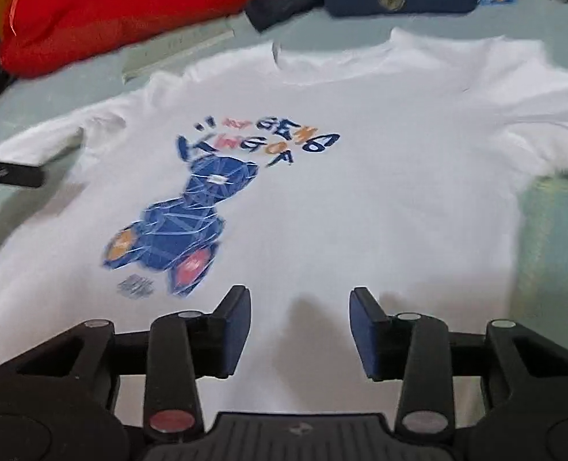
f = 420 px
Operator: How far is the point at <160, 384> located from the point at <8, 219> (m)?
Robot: Somewhere around 0.453 m.
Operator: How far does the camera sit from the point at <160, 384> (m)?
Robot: About 0.069 m from the camera.
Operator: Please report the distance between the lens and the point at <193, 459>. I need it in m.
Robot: Close to 0.052 m.
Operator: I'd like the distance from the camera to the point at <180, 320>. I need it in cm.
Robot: Approximately 9.5 cm.
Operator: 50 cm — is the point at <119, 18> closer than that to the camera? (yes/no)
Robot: no
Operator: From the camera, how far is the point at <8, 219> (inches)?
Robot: Somewhere near 16.3 in.
